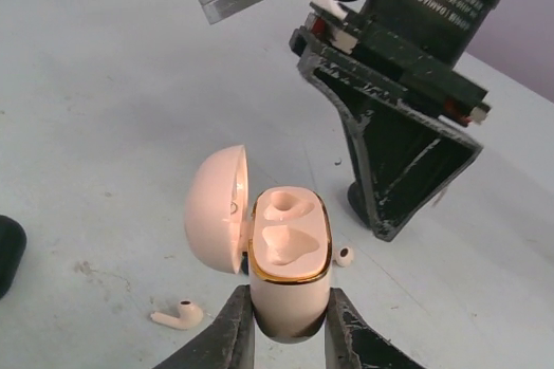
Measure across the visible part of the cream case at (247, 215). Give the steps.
True span ≈ 5.1 cm
Edges: (202, 164), (326, 304)
Span in the image = sqrt((326 - 202)^2 + (304 - 164)^2) = 187 px
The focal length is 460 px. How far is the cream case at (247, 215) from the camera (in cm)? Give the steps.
Depth = focal length * true span / span in the image = 460 * 5.1 / 187 = 12.5 cm
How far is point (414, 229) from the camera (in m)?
0.389
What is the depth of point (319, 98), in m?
0.498
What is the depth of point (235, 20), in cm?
58.4
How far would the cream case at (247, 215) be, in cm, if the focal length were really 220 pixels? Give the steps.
Depth = focal length * true span / span in the image = 220 * 5.1 / 187 = 6.0 cm
